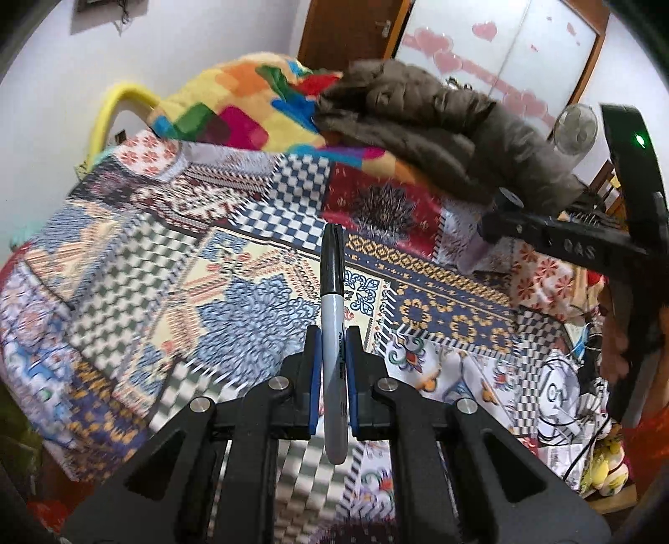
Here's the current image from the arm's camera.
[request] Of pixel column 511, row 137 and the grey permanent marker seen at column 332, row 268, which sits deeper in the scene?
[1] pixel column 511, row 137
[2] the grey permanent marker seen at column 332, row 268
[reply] 1
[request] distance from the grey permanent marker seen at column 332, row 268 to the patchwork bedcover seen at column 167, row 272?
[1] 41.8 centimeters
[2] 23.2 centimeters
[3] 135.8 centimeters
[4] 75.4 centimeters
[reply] 2
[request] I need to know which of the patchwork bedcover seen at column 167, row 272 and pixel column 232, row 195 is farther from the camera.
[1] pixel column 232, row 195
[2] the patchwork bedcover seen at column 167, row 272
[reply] 1
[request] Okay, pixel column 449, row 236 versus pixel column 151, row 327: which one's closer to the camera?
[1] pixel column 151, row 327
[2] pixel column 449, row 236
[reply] 1
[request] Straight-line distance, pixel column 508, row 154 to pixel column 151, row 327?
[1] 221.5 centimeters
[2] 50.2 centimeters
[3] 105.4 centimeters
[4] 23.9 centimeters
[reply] 2
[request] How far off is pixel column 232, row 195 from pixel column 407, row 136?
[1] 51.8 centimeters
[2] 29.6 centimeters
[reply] 2
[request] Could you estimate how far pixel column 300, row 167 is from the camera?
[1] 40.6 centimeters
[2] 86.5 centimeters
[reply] 1
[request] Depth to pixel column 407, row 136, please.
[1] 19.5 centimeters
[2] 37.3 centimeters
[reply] 2
